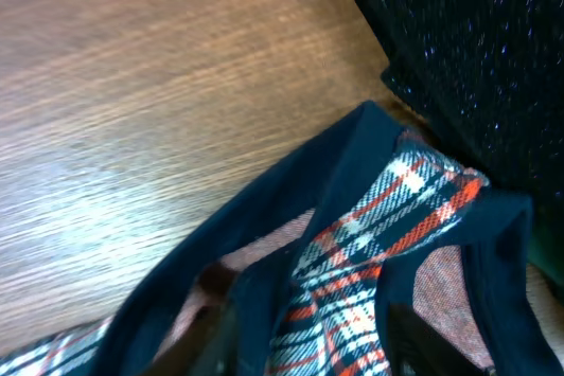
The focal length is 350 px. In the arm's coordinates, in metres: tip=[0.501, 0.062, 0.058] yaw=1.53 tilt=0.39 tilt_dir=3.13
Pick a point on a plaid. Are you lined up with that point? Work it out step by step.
Plaid: at (325, 345)
Where the gripper would land: (321, 257)
Gap right in the image ~ 0.003 m
Gap up in the image ~ -0.039 m
Image right, in the arm's axes = (cos(yaw), sin(yaw)) = (cos(1.53), sin(1.53)) = (0.041, 0.999)
Image up, in the arm's axes = (-sin(yaw), cos(yaw)) = (-0.999, 0.041)
Move = gap right * image right + gap up * image up = 0.003 * (0.041, 0.999) + (-0.039) * (-0.999, 0.041) = (0.039, 0.001) m
New position = tip + move = (0.501, 0.062) + (0.039, 0.001) = (0.540, 0.063) m
Distance to move = sqrt(0.039**2 + 0.001**2) = 0.039 m
Lined up (within 0.02 m)? 0.039 >= 0.02, so no
